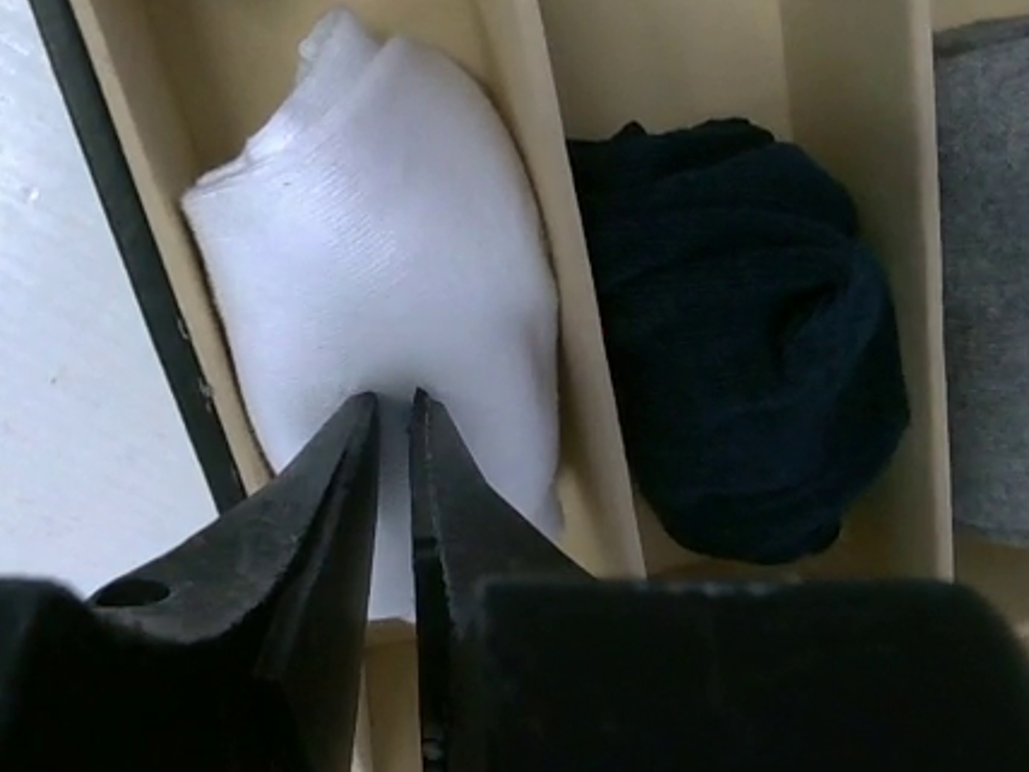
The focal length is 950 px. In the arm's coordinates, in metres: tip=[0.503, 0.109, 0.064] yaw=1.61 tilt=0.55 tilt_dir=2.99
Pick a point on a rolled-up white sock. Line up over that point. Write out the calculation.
Rolled-up white sock: pixel (369, 236)
Spot straight below the gripper: (394, 420)
Error right in the image ≈ -0.004 m
Error up in the image ≈ 0.032 m
Image right, in the arm's axes = (cos(yaw), sin(yaw)) = (cos(1.61), sin(1.61)) = (-0.039, 0.999)
Image up, in the arm's axes = (-sin(yaw), cos(yaw)) = (-0.999, -0.039)
Move = error right * image right + error up * image up = -0.004 * (-0.039, 0.999) + 0.032 * (-0.999, -0.039) = (-0.032, -0.005) m
Goal = tip + move = (0.503, 0.109) + (-0.032, -0.005) = (0.471, 0.104) m
Length of the move = sqrt((-0.032)^2 + (-0.005)^2) = 0.032 m
Lined up before moving (within 0.02 m)? 0.032 >= 0.02, so no
